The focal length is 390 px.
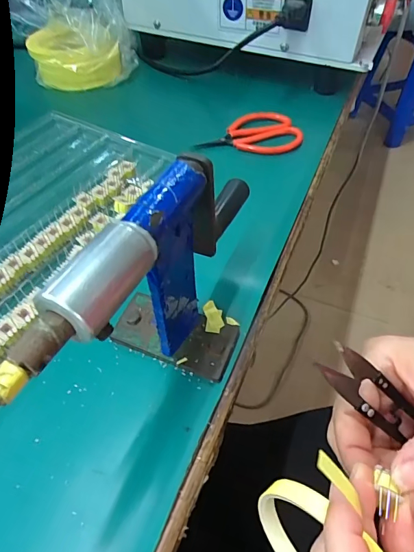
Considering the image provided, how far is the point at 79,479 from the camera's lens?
209mm

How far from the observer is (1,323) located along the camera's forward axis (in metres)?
0.25

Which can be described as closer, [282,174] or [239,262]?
[239,262]

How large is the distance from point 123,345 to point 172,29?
428 mm

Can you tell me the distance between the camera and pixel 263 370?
3.323ft

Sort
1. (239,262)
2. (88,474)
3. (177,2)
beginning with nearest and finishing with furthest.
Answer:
1. (88,474)
2. (239,262)
3. (177,2)

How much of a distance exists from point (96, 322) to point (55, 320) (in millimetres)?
13

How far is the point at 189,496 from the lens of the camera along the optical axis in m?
0.21

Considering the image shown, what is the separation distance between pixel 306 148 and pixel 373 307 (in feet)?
2.82

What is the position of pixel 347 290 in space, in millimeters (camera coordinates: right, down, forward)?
(424, 45, 1183)

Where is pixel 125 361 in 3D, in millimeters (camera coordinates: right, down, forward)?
(-53, 55, 254)

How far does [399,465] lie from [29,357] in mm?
165

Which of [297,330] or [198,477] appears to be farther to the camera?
[297,330]

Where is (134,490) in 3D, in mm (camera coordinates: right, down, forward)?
(-39, 113, 207)

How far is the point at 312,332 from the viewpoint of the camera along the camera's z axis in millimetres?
1101

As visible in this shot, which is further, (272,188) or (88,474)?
(272,188)

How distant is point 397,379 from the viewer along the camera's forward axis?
213 mm

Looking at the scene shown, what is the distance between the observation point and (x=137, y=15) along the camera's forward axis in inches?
19.57

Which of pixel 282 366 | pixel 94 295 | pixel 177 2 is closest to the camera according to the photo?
pixel 94 295

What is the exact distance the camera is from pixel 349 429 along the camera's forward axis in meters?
0.21

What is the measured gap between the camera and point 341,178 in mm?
1351

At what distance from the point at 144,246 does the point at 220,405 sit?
0.430ft

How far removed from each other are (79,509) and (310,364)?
2.969 ft
